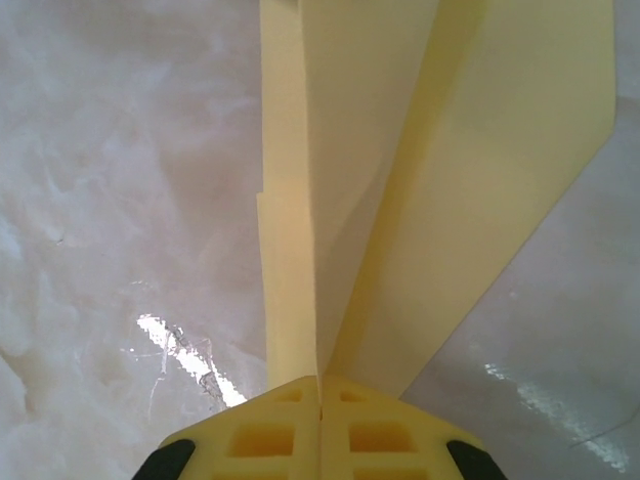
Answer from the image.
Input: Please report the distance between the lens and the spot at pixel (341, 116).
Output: 11.0 cm
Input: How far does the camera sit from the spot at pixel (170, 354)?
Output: 11.3 cm
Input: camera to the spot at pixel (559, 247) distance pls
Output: 9.8 cm
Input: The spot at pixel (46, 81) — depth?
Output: 13.4 cm
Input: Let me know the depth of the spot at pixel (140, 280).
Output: 11.8 cm
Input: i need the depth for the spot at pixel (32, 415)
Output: 11.9 cm
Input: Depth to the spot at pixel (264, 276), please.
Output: 11.1 cm
